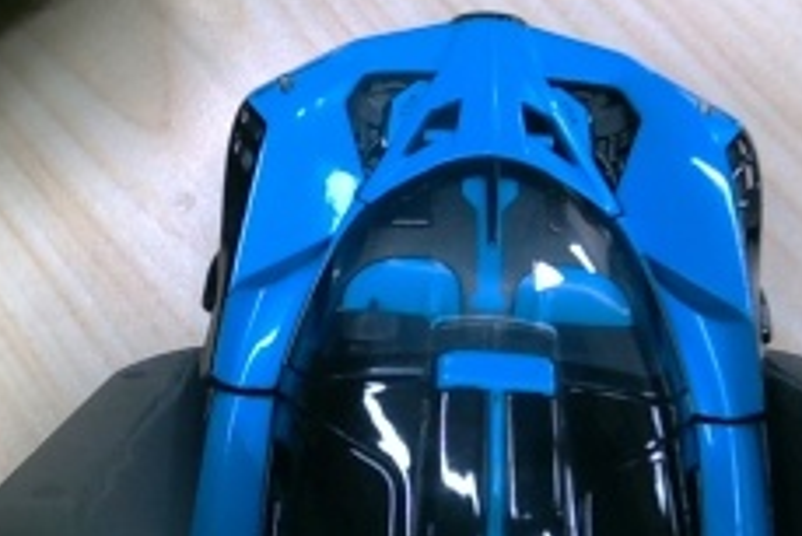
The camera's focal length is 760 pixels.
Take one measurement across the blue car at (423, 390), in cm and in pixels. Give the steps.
Real size ~ 5.6 cm
Edge pixels: (208, 390), (761, 390)
Size in the image = 761 - 208 = 553 px
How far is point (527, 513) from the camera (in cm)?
6.9
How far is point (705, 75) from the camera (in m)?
0.130
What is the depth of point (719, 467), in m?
0.074
